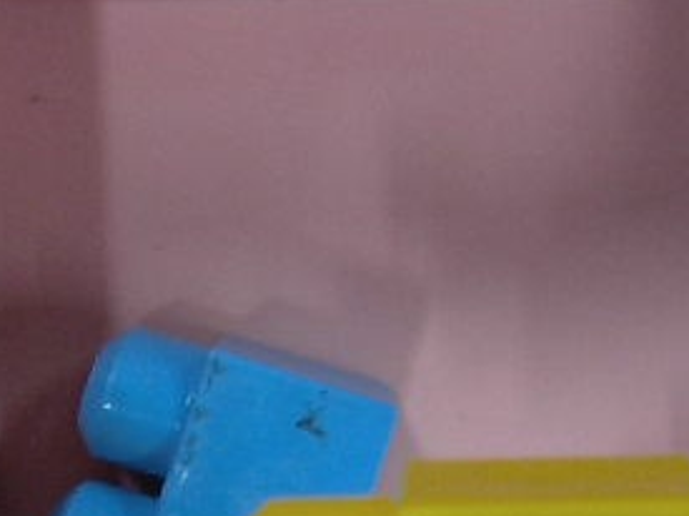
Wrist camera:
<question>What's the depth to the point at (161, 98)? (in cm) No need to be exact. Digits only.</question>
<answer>24</answer>
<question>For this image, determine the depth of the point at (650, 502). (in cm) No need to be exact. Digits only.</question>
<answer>13</answer>
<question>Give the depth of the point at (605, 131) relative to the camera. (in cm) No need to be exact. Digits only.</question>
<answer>24</answer>
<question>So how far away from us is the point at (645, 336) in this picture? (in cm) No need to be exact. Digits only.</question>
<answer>25</answer>
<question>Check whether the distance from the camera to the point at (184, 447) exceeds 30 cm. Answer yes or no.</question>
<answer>no</answer>
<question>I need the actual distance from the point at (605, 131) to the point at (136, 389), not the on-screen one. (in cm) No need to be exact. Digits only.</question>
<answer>11</answer>
